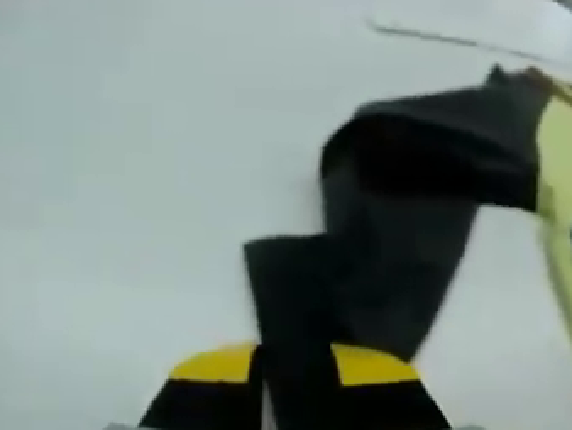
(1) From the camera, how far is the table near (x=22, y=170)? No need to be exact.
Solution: 19 centimetres
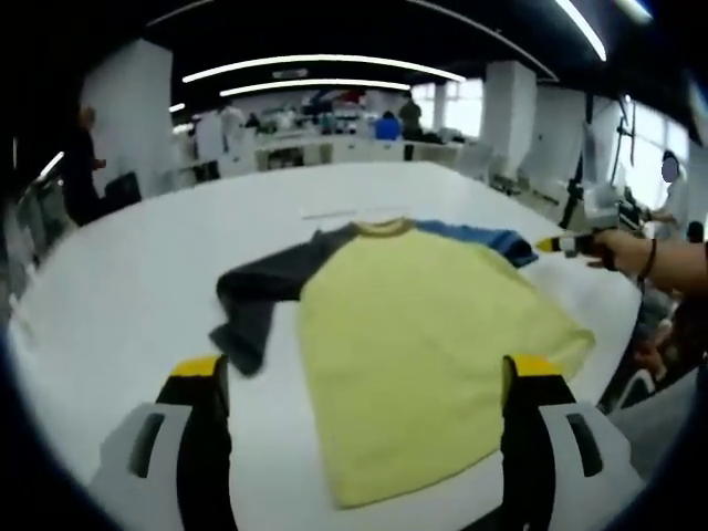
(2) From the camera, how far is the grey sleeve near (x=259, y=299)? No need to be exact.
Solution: 28 centimetres
